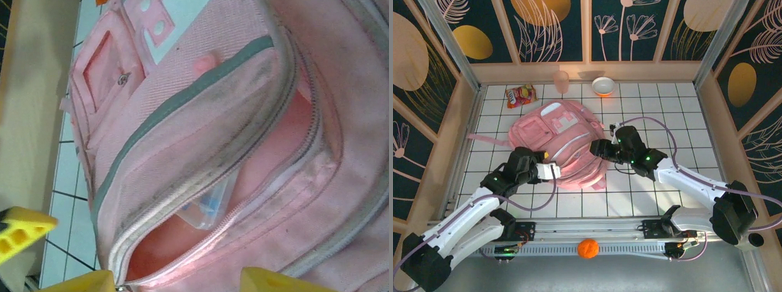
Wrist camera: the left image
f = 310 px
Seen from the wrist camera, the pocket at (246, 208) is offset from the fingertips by 4.3 cm right.
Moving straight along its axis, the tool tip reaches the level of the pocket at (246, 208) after 8.3 cm.
